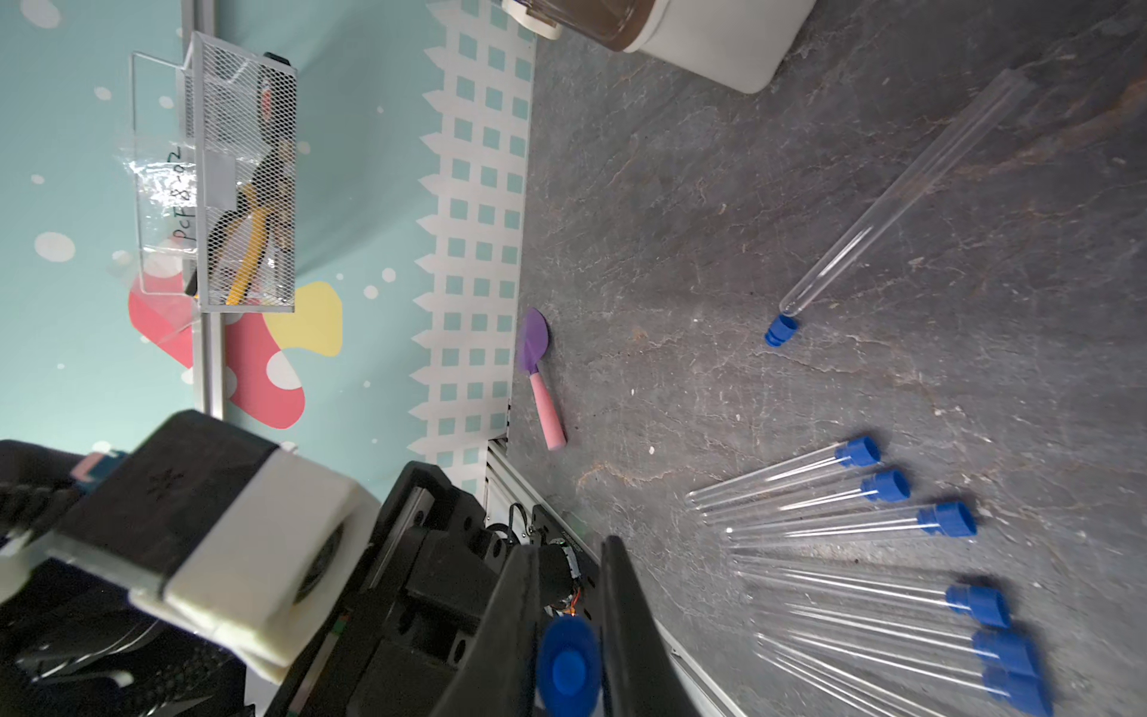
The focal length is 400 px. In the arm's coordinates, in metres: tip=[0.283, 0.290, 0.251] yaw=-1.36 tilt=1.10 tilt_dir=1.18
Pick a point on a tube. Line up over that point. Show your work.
Tube: at (822, 464)
Spot straight below the gripper: (937, 465)
Gap right in the image ≈ -0.058 m
Gap up in the image ≈ -0.010 m
Image right, in the arm's axes = (cos(yaw), sin(yaw)) = (cos(-1.36), sin(-1.36)) = (0.209, -0.978)
Image up, in the arm's axes = (-sin(yaw), cos(yaw)) = (0.978, 0.209)
Move = gap right · image right + gap up · image up = -0.058 · (0.209, -0.978) + (-0.010) · (0.978, 0.209) = (-0.022, 0.055) m
Goal = tip + move = (0.283, 0.290) + (-0.022, 0.055) = (0.261, 0.345) m
Distance to move = √((-0.022)² + 0.055²) = 0.059 m
Lined up before the move (within 0.02 m)? 0.059 ≥ 0.02, so no
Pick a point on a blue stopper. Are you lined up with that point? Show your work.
Blue stopper: at (981, 601)
Spot straight below the gripper: (937, 465)
Gap right in the image ≈ 0.017 m
Gap up in the image ≈ -0.058 m
Image right, in the arm's axes = (cos(yaw), sin(yaw)) = (cos(-1.36), sin(-1.36)) = (0.209, -0.978)
Image up, in the arm's axes = (-sin(yaw), cos(yaw)) = (0.978, 0.209)
Move = gap right · image right + gap up · image up = 0.017 · (0.209, -0.978) + (-0.058) · (0.978, 0.209) = (-0.053, -0.029) m
Goal = tip + move = (0.283, 0.290) + (-0.053, -0.029) = (0.230, 0.261) m
Distance to move = √((-0.053)² + (-0.029)²) = 0.060 m
Lined up (within 0.02 m)? 0.060 ≥ 0.02, so no
